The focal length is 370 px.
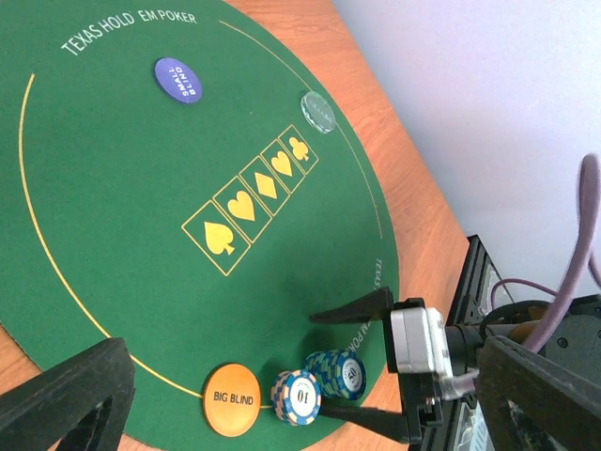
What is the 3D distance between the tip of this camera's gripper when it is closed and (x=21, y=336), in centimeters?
18.5

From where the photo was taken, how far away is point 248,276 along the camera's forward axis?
323mm

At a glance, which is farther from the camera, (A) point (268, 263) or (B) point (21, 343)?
(A) point (268, 263)

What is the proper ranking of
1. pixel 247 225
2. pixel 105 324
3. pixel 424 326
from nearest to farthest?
pixel 105 324 < pixel 424 326 < pixel 247 225

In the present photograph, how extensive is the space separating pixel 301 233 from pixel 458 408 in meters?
0.336

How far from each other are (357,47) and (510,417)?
2.444 ft

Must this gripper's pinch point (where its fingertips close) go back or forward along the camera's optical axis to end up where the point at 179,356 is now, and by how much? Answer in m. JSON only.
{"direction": "forward", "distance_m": 0.160}

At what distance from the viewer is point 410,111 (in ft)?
2.515

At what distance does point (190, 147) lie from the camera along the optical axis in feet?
1.073

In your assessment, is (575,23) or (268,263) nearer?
(268,263)

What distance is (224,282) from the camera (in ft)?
0.995

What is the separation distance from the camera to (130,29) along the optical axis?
0.326 m

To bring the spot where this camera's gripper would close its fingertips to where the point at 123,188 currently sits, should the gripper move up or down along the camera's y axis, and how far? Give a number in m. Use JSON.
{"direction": "up", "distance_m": 0.063}

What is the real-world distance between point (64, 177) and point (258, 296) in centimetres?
17.4

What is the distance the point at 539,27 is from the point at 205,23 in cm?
55.5

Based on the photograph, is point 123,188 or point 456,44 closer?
point 123,188

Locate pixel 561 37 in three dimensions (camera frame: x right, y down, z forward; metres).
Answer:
(0.433, -0.311, 0.597)

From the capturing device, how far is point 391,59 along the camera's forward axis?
0.740 meters

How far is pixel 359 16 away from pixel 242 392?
735mm

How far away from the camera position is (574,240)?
72.3 centimetres

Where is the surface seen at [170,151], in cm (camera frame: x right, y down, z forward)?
(-10.8, -6.3, 31.0)

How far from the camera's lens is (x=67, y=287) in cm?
22.1

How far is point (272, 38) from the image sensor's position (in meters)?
0.495

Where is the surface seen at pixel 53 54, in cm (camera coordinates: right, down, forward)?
(-17.9, -12.6, 26.7)

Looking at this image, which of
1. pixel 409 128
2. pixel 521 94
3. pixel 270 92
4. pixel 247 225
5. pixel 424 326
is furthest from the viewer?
pixel 409 128

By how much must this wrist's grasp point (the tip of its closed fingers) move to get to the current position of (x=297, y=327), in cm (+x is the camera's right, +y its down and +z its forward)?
(-0.2, 5.9, 24.8)

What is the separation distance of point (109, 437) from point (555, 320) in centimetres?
26.1
